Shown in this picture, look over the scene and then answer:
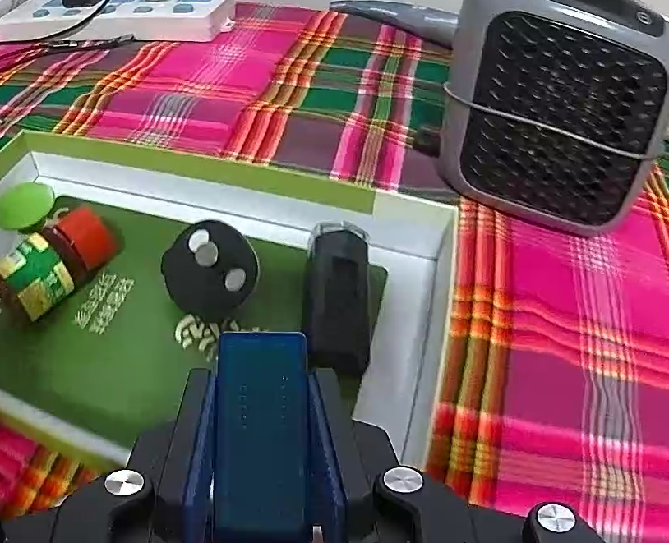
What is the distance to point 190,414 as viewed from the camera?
97mm

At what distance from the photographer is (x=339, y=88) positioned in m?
0.35

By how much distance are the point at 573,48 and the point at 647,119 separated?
0.05 meters

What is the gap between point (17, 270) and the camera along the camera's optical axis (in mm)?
180

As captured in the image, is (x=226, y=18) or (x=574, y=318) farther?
(x=226, y=18)

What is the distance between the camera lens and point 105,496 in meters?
0.07

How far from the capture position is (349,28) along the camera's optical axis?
43.1cm

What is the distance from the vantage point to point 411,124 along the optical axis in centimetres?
32.7

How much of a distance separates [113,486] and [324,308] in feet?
0.42

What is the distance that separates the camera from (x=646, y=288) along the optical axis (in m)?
0.25

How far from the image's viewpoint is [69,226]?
0.656 ft

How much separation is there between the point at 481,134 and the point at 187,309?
16.1 cm

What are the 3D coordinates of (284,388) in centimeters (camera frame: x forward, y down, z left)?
(11.5, 2.7, 1.1)

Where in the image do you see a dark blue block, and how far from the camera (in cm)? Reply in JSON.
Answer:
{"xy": [261, 439], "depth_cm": 10.5}

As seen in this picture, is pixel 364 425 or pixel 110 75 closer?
pixel 364 425

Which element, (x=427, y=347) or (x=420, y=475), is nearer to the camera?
(x=420, y=475)

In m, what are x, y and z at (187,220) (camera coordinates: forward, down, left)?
(0.246, -0.026, 0.073)

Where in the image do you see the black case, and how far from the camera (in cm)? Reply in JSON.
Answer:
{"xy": [339, 291], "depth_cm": 19.9}

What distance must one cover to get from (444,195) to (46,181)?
23.1 centimetres
